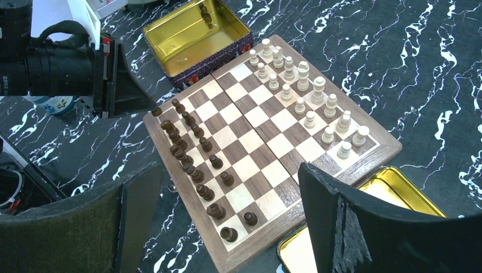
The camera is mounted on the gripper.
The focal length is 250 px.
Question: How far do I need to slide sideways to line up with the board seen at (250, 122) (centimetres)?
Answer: right by 2.4 centimetres

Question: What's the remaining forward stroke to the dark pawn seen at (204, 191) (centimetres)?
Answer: 6.8 centimetres

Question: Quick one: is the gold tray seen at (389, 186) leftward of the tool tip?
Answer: no

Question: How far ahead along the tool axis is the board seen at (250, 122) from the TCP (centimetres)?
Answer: 18.0 centimetres

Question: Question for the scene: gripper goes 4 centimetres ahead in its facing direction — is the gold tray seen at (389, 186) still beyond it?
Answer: yes

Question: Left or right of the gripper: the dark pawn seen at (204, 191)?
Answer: left

